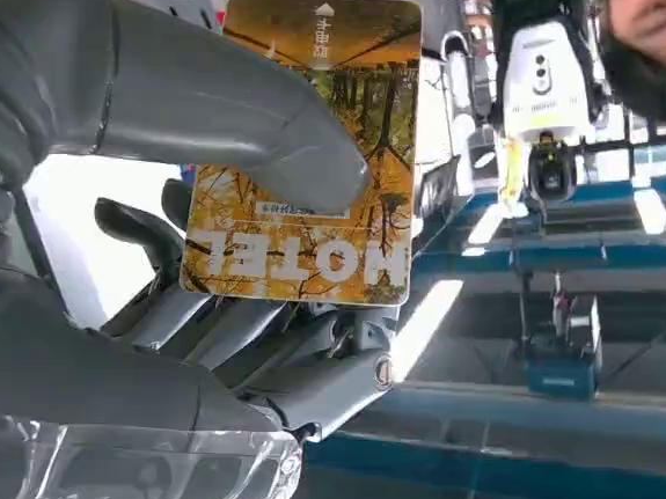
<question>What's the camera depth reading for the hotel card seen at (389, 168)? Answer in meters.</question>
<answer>0.12 metres</answer>
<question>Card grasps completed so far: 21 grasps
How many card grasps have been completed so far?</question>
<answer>A total of 21 card grasps have been completed so far.</answer>
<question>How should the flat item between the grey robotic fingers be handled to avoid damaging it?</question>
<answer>Grip it gently without bending it.</answer>
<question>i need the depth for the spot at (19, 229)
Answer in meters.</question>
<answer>2.40 metres</answer>
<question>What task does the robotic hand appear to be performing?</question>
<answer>Grasping and holding a card.</answer>
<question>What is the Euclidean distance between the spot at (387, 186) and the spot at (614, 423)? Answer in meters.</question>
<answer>1.90 metres</answer>
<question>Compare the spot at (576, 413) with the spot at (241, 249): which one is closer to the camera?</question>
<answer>The spot at (241, 249)</answer>
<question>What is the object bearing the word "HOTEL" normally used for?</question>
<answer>Accessing a hotel room or its power.</answer>
